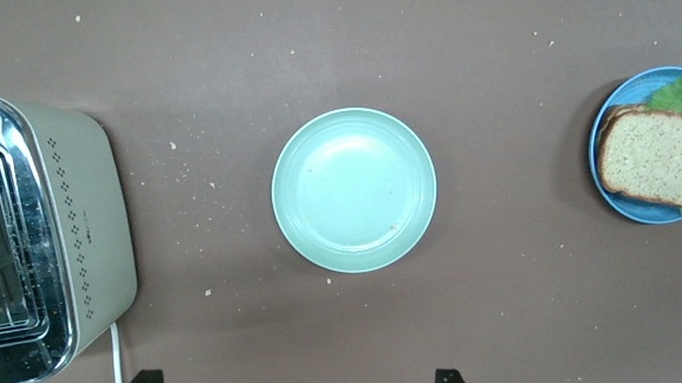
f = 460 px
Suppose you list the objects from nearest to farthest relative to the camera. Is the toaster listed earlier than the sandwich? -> yes
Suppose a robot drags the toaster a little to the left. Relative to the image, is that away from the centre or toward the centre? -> away from the centre
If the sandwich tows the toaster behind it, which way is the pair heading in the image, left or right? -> right
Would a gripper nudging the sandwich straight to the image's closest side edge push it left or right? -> right
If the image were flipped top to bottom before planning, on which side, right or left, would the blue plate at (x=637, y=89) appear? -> right
